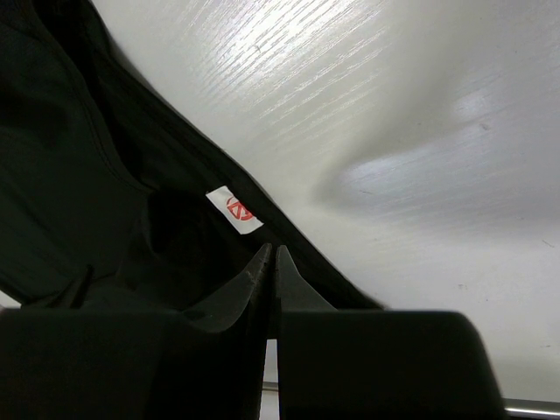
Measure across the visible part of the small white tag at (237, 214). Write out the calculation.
True size: about 3.1 cm
Edges: (214, 191), (253, 230)
Size in the image = sqrt((253 - 214)^2 + (230 - 191)^2) = 55 px
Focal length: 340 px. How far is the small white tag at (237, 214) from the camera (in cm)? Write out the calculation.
Depth = focal length * true size / size in the image = 340 * 3.1 / 55 = 19.2 cm
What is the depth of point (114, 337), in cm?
3.3
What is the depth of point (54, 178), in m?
0.235
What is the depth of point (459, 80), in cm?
10.7
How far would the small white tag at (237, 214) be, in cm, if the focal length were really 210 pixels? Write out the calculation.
Depth = focal length * true size / size in the image = 210 * 3.1 / 55 = 11.8 cm
